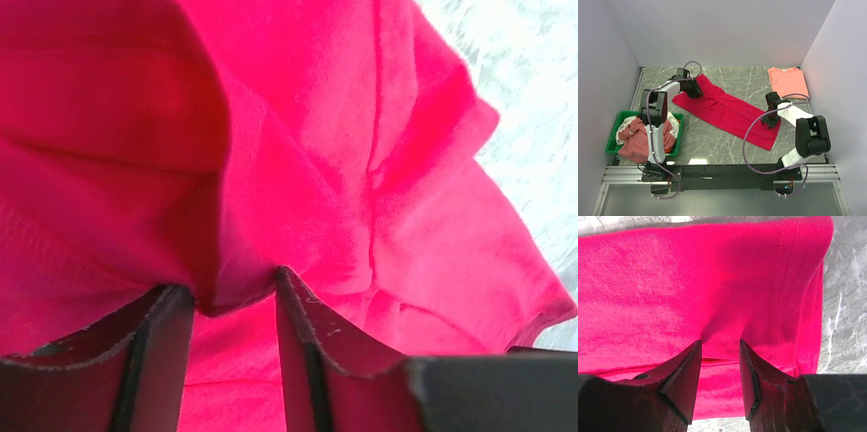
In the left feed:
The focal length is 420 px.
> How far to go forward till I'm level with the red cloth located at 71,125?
0.4 in
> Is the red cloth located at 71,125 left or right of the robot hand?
left
